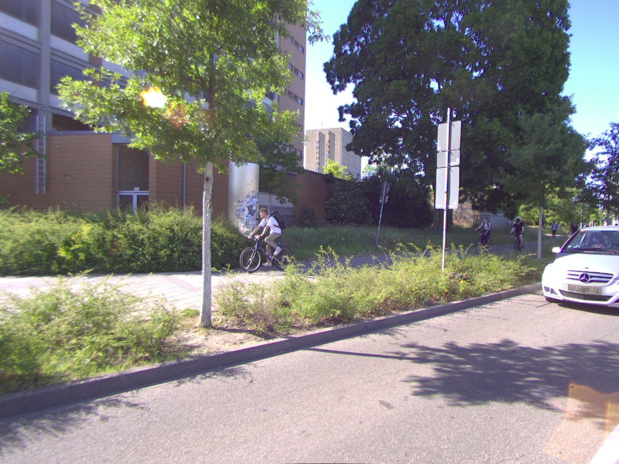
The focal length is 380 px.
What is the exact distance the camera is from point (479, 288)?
841cm

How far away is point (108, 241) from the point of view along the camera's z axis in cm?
990

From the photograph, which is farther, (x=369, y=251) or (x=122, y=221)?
(x=369, y=251)

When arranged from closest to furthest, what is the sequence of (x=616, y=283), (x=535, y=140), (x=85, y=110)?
(x=85, y=110)
(x=616, y=283)
(x=535, y=140)

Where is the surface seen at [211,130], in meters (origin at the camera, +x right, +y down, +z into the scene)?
(-1.18, -1.18, 4.71)

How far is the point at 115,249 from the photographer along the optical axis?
32.0 ft

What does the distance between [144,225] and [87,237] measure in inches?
53.0

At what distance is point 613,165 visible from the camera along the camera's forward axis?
19.3 m

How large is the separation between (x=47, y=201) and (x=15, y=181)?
7.85 feet

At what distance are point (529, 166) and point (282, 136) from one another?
9.80 meters

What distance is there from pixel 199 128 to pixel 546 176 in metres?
11.7

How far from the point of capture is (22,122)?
494 inches

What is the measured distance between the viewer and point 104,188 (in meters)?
18.3

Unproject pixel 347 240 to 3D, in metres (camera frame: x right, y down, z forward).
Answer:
(1.66, 0.34, 16.47)

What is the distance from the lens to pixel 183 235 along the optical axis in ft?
34.7

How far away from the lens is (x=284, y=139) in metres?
5.43

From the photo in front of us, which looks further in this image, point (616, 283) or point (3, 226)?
point (3, 226)

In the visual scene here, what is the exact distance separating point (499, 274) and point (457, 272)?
1.49 m

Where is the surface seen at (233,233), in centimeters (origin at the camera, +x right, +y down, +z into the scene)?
(-221, 4, 1133)

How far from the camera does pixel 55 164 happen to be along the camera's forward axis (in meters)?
19.3

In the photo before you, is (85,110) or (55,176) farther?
(55,176)

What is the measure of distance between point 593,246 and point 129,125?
29.2 feet

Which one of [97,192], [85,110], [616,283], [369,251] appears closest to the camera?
[85,110]
